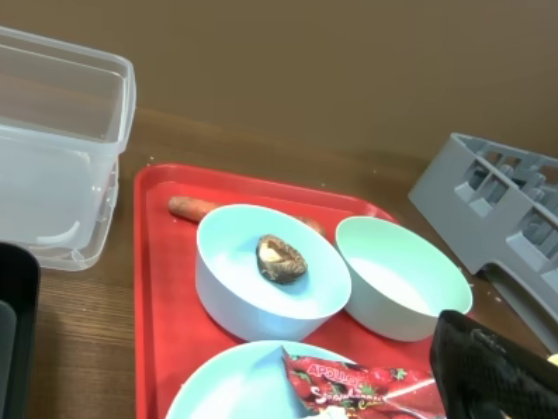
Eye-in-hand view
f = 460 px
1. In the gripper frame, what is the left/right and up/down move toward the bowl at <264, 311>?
It's 32 mm right and 134 mm down.
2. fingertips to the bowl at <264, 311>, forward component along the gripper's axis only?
Close to 150 mm.
